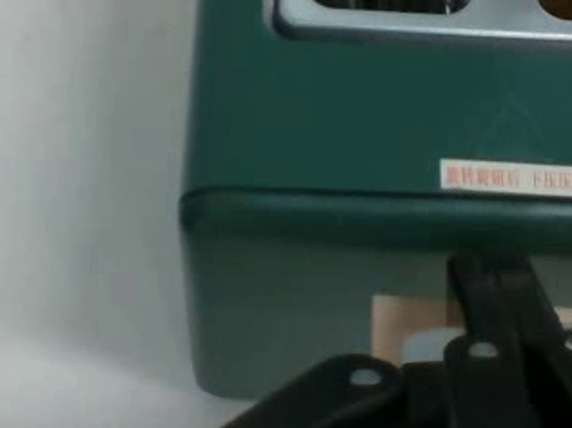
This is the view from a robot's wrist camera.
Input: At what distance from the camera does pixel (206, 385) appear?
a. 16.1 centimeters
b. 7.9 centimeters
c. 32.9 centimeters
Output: c
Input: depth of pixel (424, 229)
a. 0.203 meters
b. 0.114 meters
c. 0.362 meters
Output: a
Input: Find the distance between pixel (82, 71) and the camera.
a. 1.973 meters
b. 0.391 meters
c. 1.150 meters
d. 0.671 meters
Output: b
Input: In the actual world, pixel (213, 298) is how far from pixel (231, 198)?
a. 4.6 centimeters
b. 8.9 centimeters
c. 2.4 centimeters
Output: a
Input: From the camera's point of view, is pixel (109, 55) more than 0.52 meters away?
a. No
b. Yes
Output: a
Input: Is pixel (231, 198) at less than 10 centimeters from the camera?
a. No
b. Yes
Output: a
